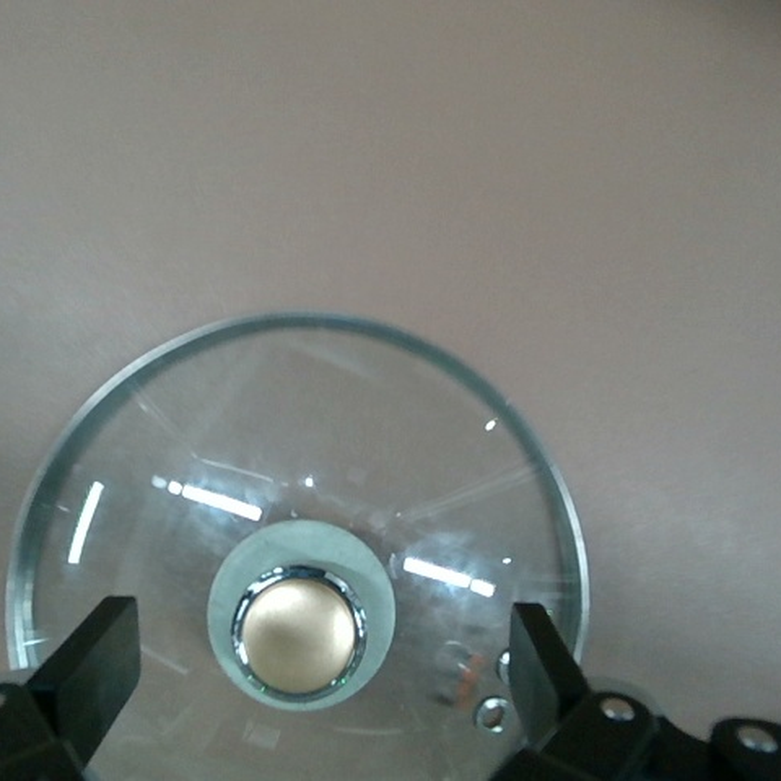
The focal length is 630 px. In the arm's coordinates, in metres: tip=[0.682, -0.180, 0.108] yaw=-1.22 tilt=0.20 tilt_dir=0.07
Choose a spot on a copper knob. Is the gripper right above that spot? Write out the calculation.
Copper knob: pixel (300, 633)
Going straight down, the gripper lands at: (326, 600)
Gap right in the picture ≈ -0.009 m
Gap up in the picture ≈ -0.010 m
Picture right, in the arm's axes = (cos(yaw), sin(yaw)) = (cos(-1.22), sin(-1.22)) = (0.344, -0.939)
Picture up, in the arm's axes = (-sin(yaw), cos(yaw)) = (0.939, 0.344)
Move = gap right × picture right + gap up × picture up = -0.009 × (0.344, -0.939) + (-0.010) × (0.939, 0.344) = (-0.012, 0.005) m
Goal = tip + move = (0.682, -0.180) + (-0.012, 0.005) = (0.670, -0.175) m
Length of the move = √((-0.012)² + 0.005²) = 0.013 m
Lined up (within 0.02 m)? 0.013 < 0.02, so yes
